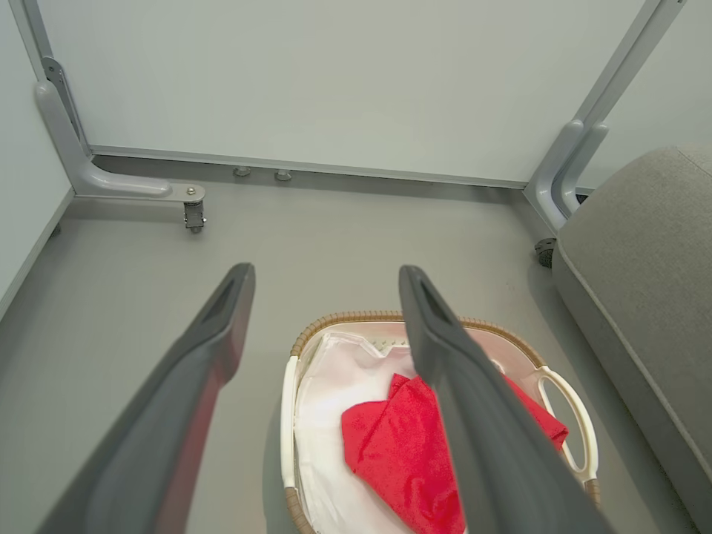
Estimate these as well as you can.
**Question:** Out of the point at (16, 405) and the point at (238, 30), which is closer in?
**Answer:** point at (16, 405)

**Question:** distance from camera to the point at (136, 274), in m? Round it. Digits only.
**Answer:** 0.55

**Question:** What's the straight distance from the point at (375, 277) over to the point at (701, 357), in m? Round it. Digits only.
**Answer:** 0.43

